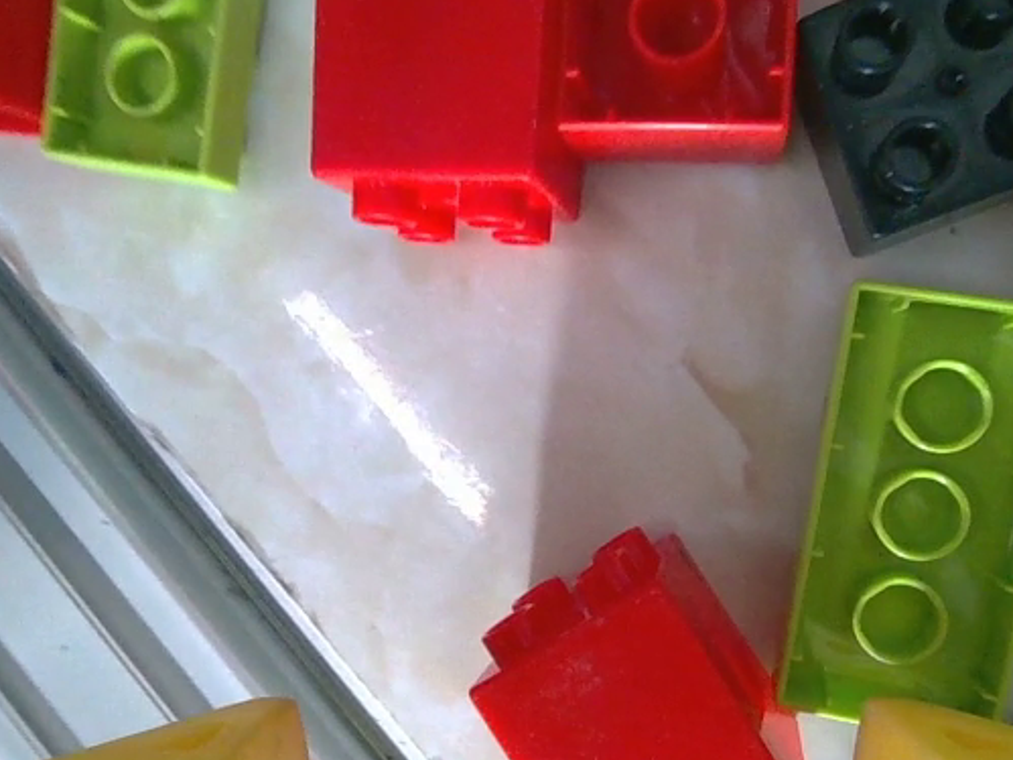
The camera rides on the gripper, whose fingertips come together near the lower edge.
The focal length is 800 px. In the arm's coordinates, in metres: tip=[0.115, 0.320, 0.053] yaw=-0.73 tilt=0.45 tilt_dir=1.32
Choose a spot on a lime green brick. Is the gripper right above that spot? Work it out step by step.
Lime green brick: at (155, 17)
Where the gripper would land: (602, 698)
Gap right in the picture ≈ -0.076 m
Gap up in the picture ≈ 0.103 m
Picture right, in the arm's axes = (cos(yaw), sin(yaw)) = (cos(-0.73), sin(-0.73)) = (0.745, -0.667)
Picture up, in the arm's axes = (-sin(yaw), cos(yaw)) = (0.667, 0.745)
Move = gap right × picture right + gap up × picture up = -0.076 × (0.745, -0.667) + 0.103 × (0.667, 0.745) = (0.012, 0.127) m
Goal = tip + move = (0.115, 0.320) + (0.012, 0.127) = (0.127, 0.447) m
Distance to move = √(0.012² + 0.127²) = 0.128 m
Lined up (within 0.02 m)? 0.128 ≥ 0.02, so no
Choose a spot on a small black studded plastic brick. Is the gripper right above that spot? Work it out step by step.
Small black studded plastic brick: at (944, 84)
Where the gripper would land: (602, 698)
Gap right in the picture ≈ 0.044 m
Gap up in the picture ≈ 0.080 m
Picture right, in the arm's axes = (cos(yaw), sin(yaw)) = (cos(-0.73), sin(-0.73)) = (0.745, -0.667)
Picture up, in the arm's axes = (-sin(yaw), cos(yaw)) = (0.667, 0.745)
Move = gap right × picture right + gap up × picture up = 0.044 × (0.745, -0.667) + 0.080 × (0.667, 0.745) = (0.086, 0.030) m
Goal = tip + move = (0.115, 0.320) + (0.086, 0.030) = (0.201, 0.350) m
Distance to move = √(0.086² + 0.030²) = 0.091 m
Lined up (within 0.02 m)? 0.091 ≥ 0.02, so no
